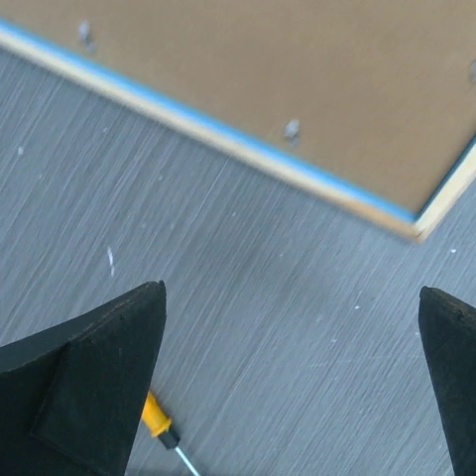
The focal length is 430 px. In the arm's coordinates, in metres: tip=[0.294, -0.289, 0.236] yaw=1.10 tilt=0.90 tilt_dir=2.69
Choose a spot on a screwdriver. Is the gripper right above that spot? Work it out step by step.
Screwdriver: at (157, 420)
Where the gripper would land: (300, 269)
Error right in the image: about -0.119 m
Error up in the image: about -0.127 m
Image right, in the arm's axes = (cos(yaw), sin(yaw)) = (cos(1.10), sin(1.10)) = (0.454, 0.891)
Image up, in the arm's axes = (-sin(yaw), cos(yaw)) = (-0.891, 0.454)
Move = error right * image right + error up * image up = -0.119 * (0.454, 0.891) + (-0.127) * (-0.891, 0.454) = (0.059, -0.164) m
New position = tip + move = (0.294, -0.289) + (0.059, -0.164) = (0.353, -0.453) m
Length of the move = sqrt(0.059^2 + (-0.164)^2) = 0.174 m
Lined up (within 0.02 m)? 0.174 >= 0.02, so no
